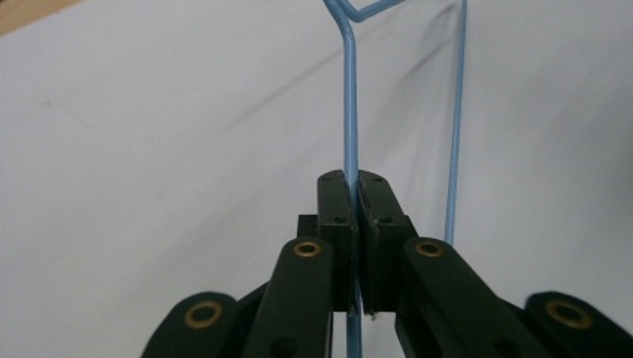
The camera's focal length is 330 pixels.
Q: What's the depth to point (138, 136)? Round it.
A: About 21 centimeters from the camera.
Q: Compare point (435, 64) with point (111, 300): which one is closer to the camera?
A: It looks like point (111, 300) is nearer.
Q: Point (58, 266) and point (3, 166): which one is nearer to the camera?
A: That would be point (58, 266).
Q: Where along the depth axis is point (615, 173), counting from the camera? Round it.
A: Somewhere near 20 centimeters.
Q: distance from camera to point (103, 220)? Round it.
A: About 19 centimeters from the camera.
Q: Determine the distance from point (3, 166) to point (103, 220). Round it.
A: Approximately 8 centimeters.
